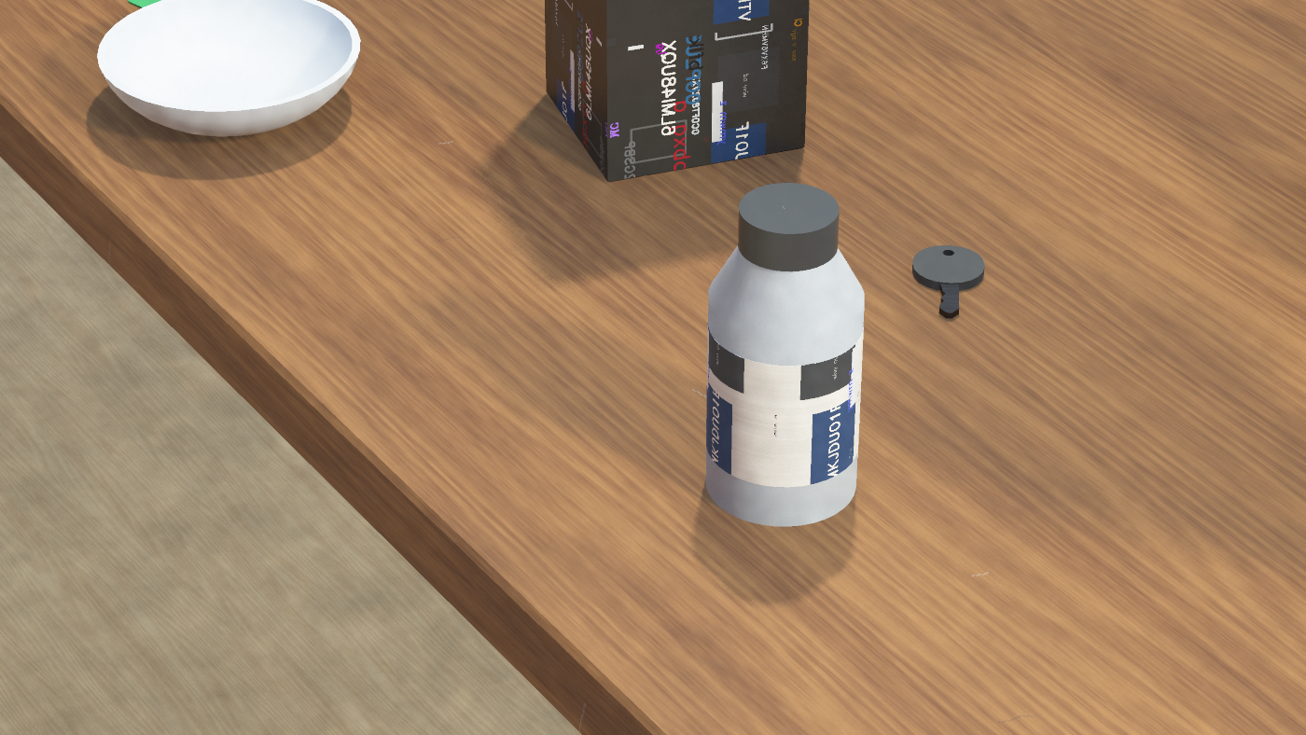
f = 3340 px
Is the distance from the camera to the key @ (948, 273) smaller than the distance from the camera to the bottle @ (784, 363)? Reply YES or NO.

NO

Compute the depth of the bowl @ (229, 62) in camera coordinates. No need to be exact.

approx. 1273 mm

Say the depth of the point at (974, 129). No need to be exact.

approx. 1240 mm

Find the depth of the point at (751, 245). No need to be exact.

approx. 991 mm

